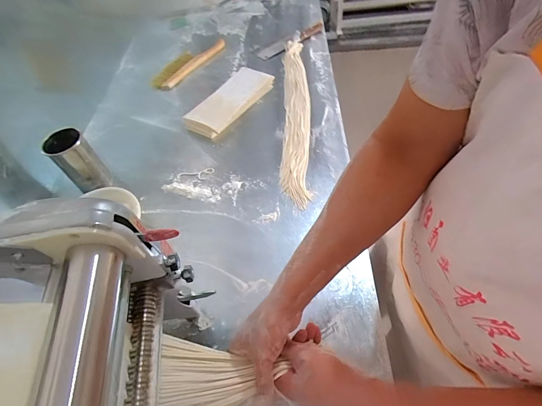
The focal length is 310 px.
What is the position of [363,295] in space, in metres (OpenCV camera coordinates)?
(0.181, 0.180, 0.607)

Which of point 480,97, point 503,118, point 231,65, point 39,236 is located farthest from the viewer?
point 231,65

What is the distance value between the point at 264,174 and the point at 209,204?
6.66 inches

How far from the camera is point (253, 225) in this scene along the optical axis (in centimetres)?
73.6

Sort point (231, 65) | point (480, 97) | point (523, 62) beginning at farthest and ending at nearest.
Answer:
point (231, 65)
point (480, 97)
point (523, 62)

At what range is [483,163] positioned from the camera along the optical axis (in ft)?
0.83

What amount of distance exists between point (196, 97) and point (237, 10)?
0.68 m

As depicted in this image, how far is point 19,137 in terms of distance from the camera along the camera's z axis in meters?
1.11

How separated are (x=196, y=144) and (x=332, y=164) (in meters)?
0.41

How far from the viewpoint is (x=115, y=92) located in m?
1.10

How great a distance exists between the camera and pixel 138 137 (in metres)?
0.97

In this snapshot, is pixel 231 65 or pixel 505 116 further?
pixel 231 65

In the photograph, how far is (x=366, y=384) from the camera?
367mm

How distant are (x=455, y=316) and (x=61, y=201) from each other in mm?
443

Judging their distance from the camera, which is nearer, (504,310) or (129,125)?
(504,310)

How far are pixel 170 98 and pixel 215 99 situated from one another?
215 mm

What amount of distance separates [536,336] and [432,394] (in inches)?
5.48

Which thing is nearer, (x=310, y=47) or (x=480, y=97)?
(x=480, y=97)

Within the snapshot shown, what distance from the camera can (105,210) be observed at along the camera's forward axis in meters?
0.33

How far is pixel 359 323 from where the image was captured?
1.905ft

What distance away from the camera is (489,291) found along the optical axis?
10.52 inches

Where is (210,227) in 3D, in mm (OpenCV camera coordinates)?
(-142, 59, 737)

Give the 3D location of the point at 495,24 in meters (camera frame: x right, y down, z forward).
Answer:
(0.159, -0.127, 0.220)
